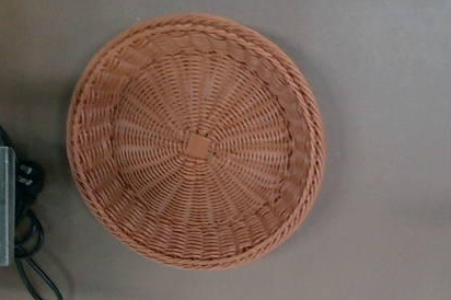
distance camera to the basket at pixel [197, 139] - 513mm
the basket at pixel [197, 139] physical width - 289mm
